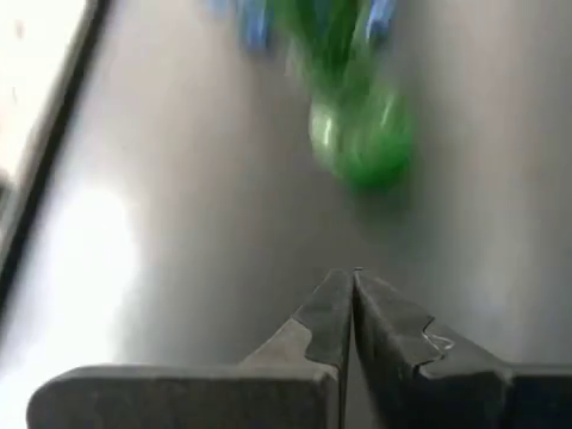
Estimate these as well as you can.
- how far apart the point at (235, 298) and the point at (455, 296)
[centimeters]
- approx 17.8 centimeters
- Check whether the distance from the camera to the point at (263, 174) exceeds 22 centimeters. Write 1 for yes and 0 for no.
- 1
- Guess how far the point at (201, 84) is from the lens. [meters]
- The camera is 0.425 meters from the point at (201, 84).
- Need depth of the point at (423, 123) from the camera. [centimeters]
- About 31.6 centimeters from the camera.
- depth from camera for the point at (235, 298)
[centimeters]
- 33.3 centimeters from the camera.
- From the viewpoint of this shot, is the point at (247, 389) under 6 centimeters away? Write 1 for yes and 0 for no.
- 1
